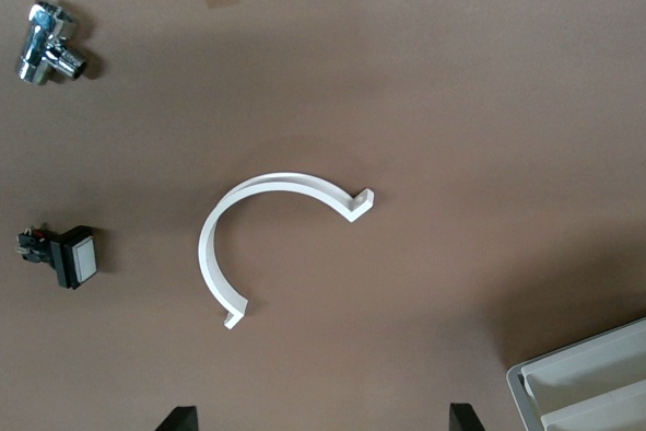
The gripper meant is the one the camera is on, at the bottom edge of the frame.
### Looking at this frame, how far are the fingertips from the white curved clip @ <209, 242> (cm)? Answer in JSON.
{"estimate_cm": 26.1}

